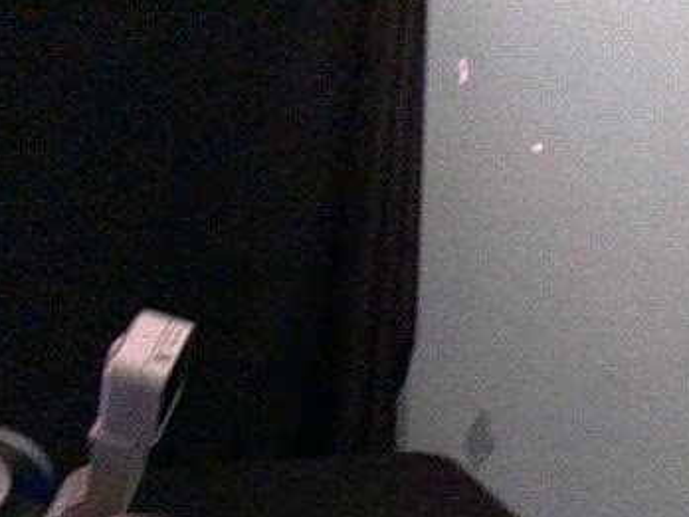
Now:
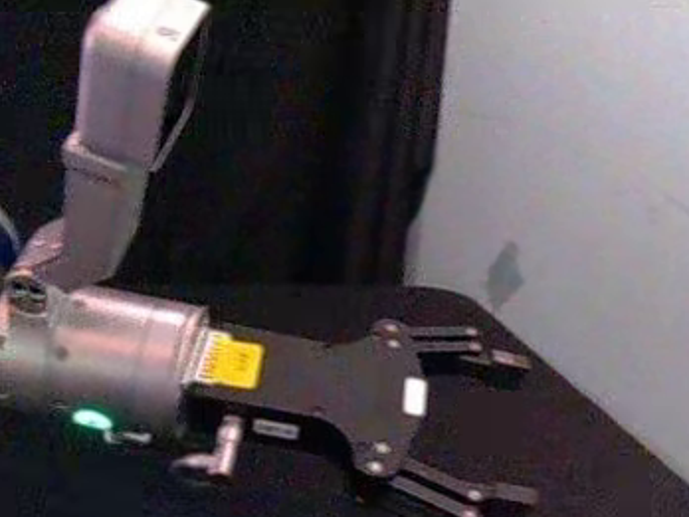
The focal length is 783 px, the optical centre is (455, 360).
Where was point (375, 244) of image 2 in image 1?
[367, 412]
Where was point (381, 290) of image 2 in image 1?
[370, 458]
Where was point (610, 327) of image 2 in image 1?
[571, 489]
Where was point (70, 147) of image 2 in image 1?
[93, 434]
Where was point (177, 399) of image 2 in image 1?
out of view
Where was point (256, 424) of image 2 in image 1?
out of view
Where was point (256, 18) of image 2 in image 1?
[253, 228]
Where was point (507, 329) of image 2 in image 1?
[481, 488]
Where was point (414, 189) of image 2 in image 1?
[400, 360]
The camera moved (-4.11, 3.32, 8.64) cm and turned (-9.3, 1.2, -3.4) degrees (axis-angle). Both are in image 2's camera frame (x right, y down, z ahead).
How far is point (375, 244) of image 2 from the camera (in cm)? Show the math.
Same point in image 1: (367, 412)
Lens distortion: small
With the camera's turn undone = (367, 412) rotated by (9.3, -1.2, 3.4) degrees = (351, 279)
Shift in y = 279 − 244 = 35 px
Pixels from centre = 279 − 360 = -81 px
Depth = (focal length × move down − pixels from centre × move ahead) / shift = (783 × 3.32 − (-81) × 8.64) / 35 = (2599.56 − (-699.84)) / 35 = 3299.4 / 35 = 94.3 cm
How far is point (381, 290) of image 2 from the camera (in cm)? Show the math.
Same point in image 1: (370, 458)
Lens distortion: small
With the camera's turn undone = (370, 458) rotated by (9.3, -1.2, 3.4) degrees = (352, 325)
Shift in y = 325 − 290 = 35 px
Pixels from centre = 325 − 360 = -35 px
Depth = (focal length × move down − pixels from centre × move ahead) / shift = (783 × 3.32 − (-35) × 8.64) / 35 = (2599.56 − (-302.4)) / 35 = 2901.96 / 35 = 82.9 cm
